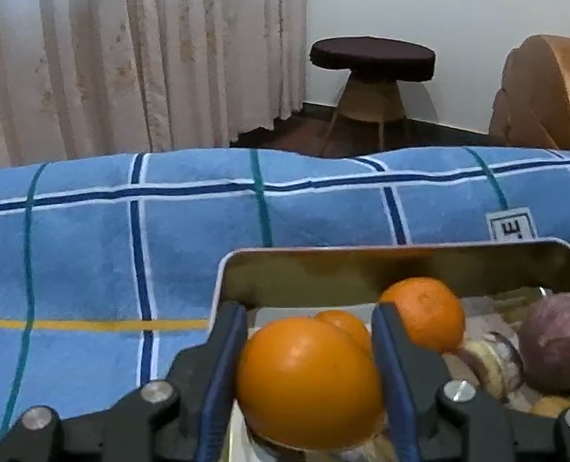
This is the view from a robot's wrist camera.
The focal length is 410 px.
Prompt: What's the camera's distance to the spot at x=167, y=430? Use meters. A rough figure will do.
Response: 0.07m.

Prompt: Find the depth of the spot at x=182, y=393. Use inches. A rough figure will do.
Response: 3in.

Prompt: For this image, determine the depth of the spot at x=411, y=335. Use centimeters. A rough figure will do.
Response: 18cm.

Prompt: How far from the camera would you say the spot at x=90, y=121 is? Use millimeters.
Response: 1147mm.

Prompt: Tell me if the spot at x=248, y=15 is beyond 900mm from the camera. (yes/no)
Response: Yes.

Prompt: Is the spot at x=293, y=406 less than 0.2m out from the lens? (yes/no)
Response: Yes.

